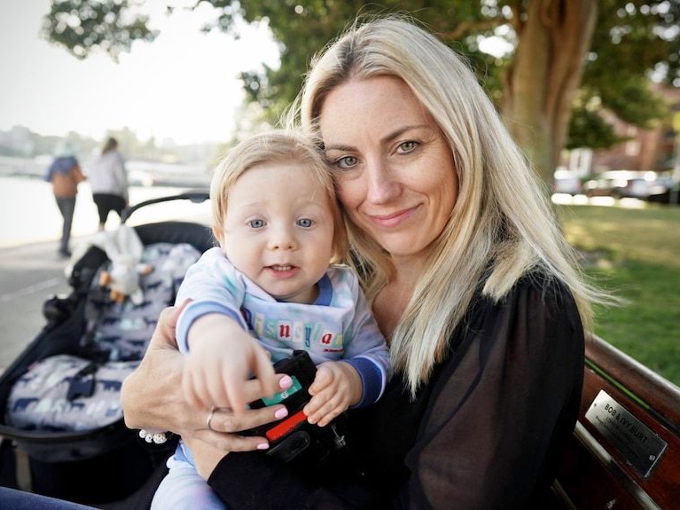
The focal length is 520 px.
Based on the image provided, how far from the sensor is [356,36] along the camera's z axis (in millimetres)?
1768

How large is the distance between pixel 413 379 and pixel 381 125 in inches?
29.9

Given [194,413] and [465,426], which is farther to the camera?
[194,413]

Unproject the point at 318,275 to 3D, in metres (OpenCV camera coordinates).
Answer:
(-0.07, 0.06, 1.60)

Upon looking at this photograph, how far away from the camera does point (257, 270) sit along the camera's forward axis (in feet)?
5.05

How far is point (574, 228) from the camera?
15.1 meters

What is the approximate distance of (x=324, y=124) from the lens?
5.79 ft

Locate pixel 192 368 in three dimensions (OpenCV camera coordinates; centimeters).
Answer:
(-30, 23, 104)

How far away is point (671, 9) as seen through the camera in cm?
898

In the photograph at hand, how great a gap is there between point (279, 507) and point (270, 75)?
8246 millimetres

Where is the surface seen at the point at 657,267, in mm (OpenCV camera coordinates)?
(5684, 222, 9224)

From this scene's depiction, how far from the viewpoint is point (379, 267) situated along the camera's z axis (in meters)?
2.06

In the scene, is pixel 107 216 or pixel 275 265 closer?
pixel 275 265

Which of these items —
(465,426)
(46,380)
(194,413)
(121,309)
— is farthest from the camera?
(121,309)

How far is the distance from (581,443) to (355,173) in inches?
44.8

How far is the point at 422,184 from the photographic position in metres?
1.60

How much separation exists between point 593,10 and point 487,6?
284 cm

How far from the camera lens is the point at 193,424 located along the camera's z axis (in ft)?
4.78

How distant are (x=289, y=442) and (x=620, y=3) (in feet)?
31.6

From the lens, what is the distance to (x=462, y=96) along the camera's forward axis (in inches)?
61.2

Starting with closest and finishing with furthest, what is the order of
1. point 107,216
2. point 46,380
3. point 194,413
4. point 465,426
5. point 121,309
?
point 465,426
point 194,413
point 46,380
point 121,309
point 107,216

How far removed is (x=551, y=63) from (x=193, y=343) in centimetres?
688
